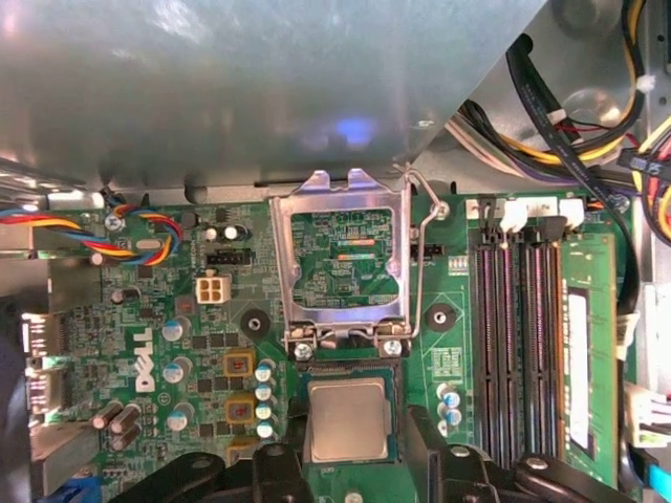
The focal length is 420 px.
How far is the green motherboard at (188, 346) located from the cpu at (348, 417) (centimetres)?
7.0 centimetres.
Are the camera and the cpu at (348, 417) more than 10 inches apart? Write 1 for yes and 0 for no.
0
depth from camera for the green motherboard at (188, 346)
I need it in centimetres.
16.8 centimetres.
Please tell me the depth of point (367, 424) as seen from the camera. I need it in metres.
0.160 metres.
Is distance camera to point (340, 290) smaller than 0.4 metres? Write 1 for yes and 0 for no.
1
